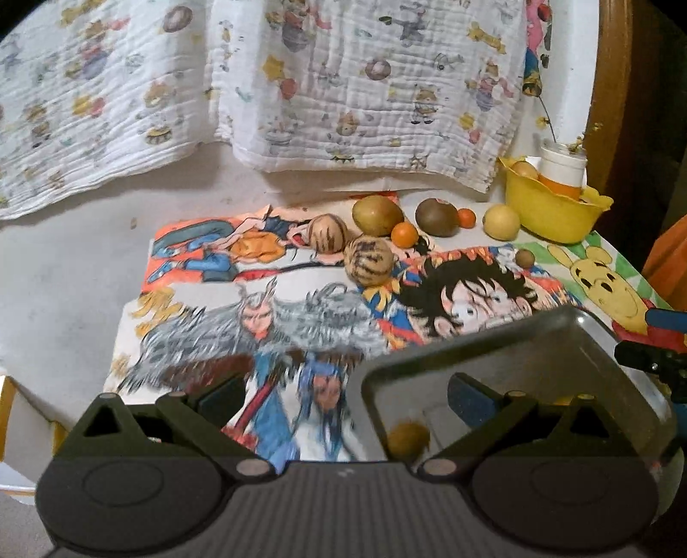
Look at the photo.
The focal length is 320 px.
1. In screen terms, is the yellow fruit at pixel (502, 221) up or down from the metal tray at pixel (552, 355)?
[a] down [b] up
[b] up
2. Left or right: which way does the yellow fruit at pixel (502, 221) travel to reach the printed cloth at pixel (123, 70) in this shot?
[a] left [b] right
[a] left
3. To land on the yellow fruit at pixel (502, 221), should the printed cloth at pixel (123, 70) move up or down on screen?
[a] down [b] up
[a] down
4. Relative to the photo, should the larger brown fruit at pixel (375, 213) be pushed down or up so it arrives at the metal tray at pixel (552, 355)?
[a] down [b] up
[a] down
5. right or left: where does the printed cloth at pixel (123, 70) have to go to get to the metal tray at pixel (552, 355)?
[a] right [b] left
[a] right
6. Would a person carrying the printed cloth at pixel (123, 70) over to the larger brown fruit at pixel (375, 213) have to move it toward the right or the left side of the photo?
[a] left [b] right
[b] right
